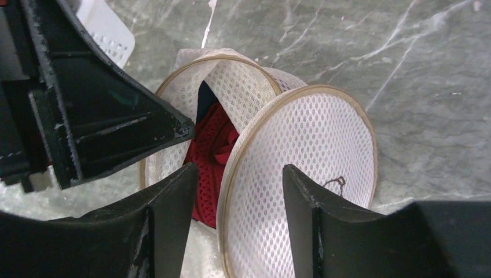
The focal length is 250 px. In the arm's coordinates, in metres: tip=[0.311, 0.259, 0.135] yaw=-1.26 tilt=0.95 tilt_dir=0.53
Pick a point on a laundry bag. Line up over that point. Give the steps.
Laundry bag: at (300, 125)
Spot straight below the gripper: (240, 169)
Error right in the image ≈ 0.033 m
Error up in the image ≈ 0.027 m
Image right, in the arm's axes = (cos(yaw), sin(yaw)) = (cos(-1.26), sin(-1.26)) = (0.306, -0.952)
Image up, in the arm's axes = (-sin(yaw), cos(yaw)) = (0.952, 0.306)
Move = error right * image right + error up * image up = 0.033 * (0.306, -0.952) + 0.027 * (0.952, 0.306) = (0.036, -0.023) m
New position = tip + move = (0.311, 0.259) + (0.036, -0.023) = (0.347, 0.236) m
Length of the move = sqrt(0.036^2 + (-0.023)^2) = 0.043 m
Lined up before moving (within 0.02 m)? 0.043 >= 0.02, so no
